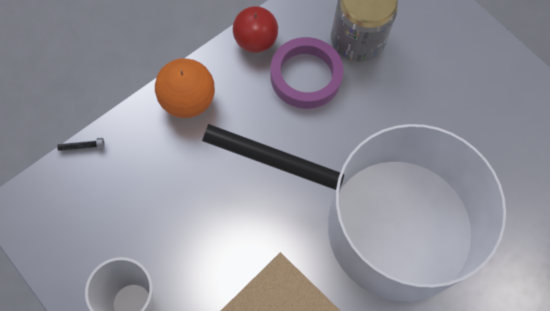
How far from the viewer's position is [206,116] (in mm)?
925

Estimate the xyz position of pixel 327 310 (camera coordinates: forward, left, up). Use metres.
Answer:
(0.769, -0.062, -0.182)

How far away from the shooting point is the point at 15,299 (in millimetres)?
1740

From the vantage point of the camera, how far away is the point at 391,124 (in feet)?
3.05

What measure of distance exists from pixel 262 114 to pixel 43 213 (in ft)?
1.06

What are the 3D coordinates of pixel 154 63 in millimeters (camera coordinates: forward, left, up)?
(2019, 371, 282)

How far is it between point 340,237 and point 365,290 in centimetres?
10.7

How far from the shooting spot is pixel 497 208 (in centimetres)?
78.5

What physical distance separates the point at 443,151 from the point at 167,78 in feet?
1.22

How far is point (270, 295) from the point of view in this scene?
77.3 centimetres

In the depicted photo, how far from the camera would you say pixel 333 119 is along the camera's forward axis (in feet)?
3.05

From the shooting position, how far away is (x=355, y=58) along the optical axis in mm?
953

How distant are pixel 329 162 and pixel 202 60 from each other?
240 mm

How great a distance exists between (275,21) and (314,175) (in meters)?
0.27

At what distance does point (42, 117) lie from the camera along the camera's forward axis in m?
1.94

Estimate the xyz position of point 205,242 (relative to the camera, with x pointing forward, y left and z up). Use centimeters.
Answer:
(85.7, 9.1, -11.4)

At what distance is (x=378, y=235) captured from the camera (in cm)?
86.5

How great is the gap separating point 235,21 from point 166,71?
132 millimetres
